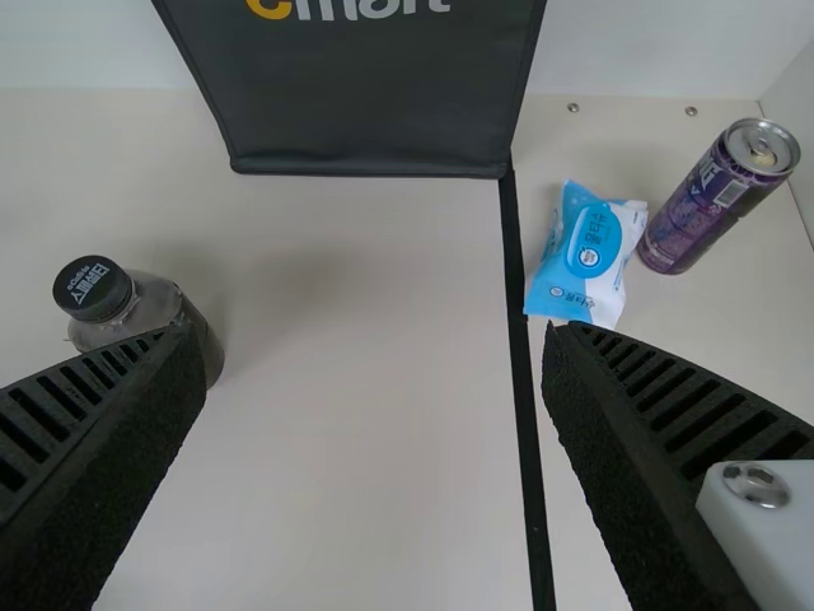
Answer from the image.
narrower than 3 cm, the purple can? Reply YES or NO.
NO
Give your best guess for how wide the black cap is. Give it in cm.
Roughly 4.1 cm
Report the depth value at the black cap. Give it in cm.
Roughly 29.7 cm
